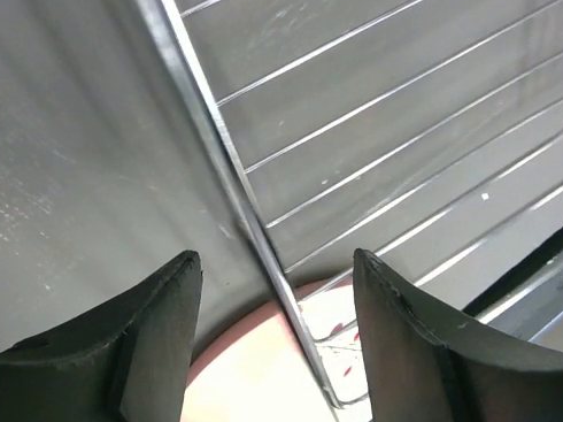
(1) Which of the point at <22, 191> or the point at <292, 104> is the shorter distance from the camera?
Solution: The point at <22, 191>.
(2) Depth of the point at <221, 27> from the viewer, in cm?
Solution: 16.0 cm.
(3) Depth reading at the point at <239, 113>, in cm?
Solution: 18.3 cm.
(4) the camera and the point at <440, 259> less than 60 cm apart? Answer yes or no.
Solution: Yes.
(5) What depth does the camera see the point at <138, 33> at, in cm?
Solution: 14.8 cm.
(6) I'd like the distance from the camera to the point at <414, 70>. (in cm)
Solution: 21.6 cm.
(7) How far is the point at <292, 104> from the point at <22, 191>, in cm?
Solution: 11.0 cm.
(8) Distance of the point at <440, 259> relative to the point at <239, 113>, in cm?
Solution: 20.9 cm.
